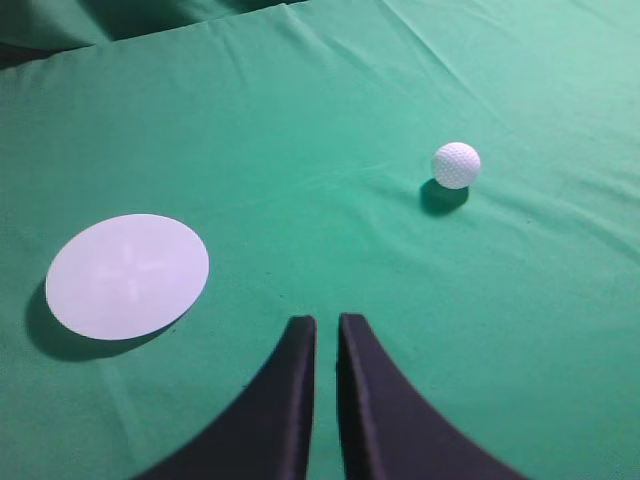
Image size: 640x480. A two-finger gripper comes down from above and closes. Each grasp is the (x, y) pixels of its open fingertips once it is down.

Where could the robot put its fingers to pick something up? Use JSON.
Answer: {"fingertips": [[418, 170], [489, 189]]}

